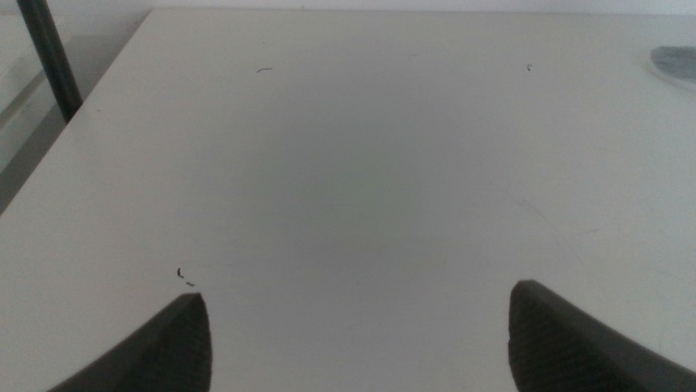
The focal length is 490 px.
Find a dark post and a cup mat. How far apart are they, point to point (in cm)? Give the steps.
Dark post: pixel (49, 59), depth ≈ 37.7 cm
Cup mat: pixel (676, 63), depth ≈ 47.8 cm
Difference in the image plane ≈ 54.7 cm
Depth difference = 47.8 - 37.7 = 10.1 cm
Total distance = sqrt(difference in the image plane^2 + depth difference^2) = sqrt(54.7^2 + 10.1^2) = 55.6 cm
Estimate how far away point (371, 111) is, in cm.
40.9
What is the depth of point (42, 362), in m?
0.23
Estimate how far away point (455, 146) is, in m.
0.37
